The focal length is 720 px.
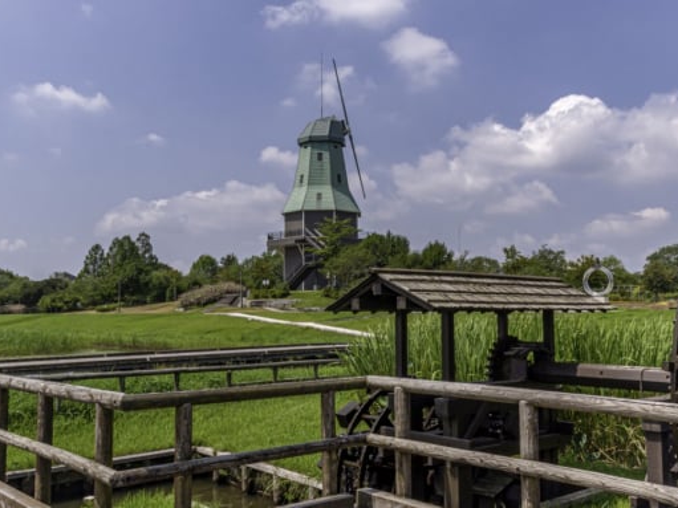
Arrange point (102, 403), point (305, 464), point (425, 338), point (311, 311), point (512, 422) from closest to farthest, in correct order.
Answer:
point (102, 403) → point (512, 422) → point (305, 464) → point (425, 338) → point (311, 311)

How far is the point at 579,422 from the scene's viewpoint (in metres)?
10.3

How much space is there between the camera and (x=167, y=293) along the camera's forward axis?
75.9 metres

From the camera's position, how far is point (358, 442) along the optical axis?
630 centimetres

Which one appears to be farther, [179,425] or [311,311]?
[311,311]

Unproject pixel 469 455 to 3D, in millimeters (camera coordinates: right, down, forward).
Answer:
(997, 1547, 5529)

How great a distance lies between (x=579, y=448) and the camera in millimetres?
10318

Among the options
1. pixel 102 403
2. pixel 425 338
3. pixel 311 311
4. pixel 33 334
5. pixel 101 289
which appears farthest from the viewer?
pixel 101 289

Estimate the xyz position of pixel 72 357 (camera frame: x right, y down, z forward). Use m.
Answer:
(-6.50, 2.52, 17.77)

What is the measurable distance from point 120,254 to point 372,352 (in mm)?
67214

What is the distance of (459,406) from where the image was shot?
711 cm

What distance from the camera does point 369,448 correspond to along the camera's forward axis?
787cm

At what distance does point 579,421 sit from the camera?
1036 centimetres

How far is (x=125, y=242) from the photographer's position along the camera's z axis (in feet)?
249

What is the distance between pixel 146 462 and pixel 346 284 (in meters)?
45.3

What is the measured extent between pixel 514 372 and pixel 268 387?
3770 mm

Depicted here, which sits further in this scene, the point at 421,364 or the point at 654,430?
the point at 421,364

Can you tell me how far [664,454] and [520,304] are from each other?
8.19 ft

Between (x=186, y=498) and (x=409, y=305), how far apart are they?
3101 mm

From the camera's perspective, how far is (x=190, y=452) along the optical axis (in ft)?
16.8

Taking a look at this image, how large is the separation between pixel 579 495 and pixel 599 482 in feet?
9.80

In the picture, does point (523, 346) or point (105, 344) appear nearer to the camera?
point (523, 346)

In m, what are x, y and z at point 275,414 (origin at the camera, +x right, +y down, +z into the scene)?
(-1.20, 3.03, 13.66)
